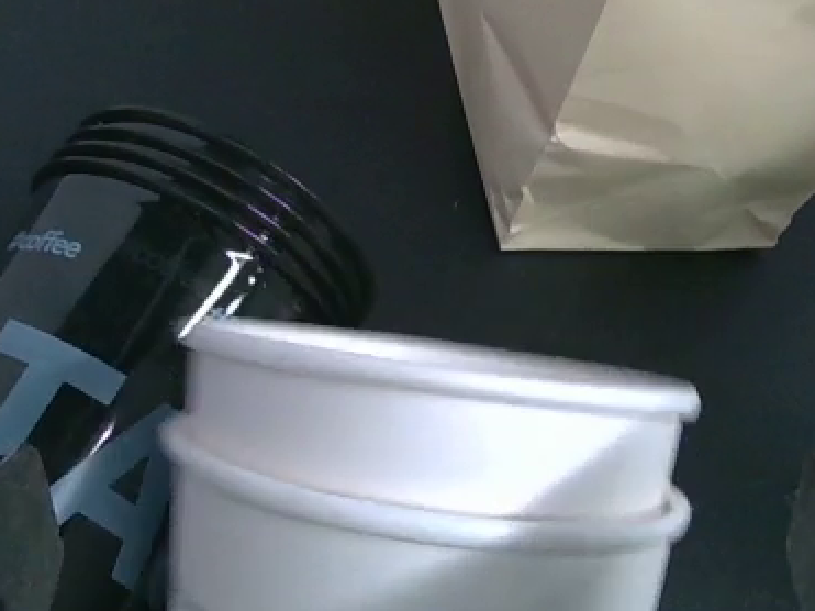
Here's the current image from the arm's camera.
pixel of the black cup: <130, 313>
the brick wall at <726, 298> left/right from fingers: no brick wall in view
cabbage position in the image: not in this picture
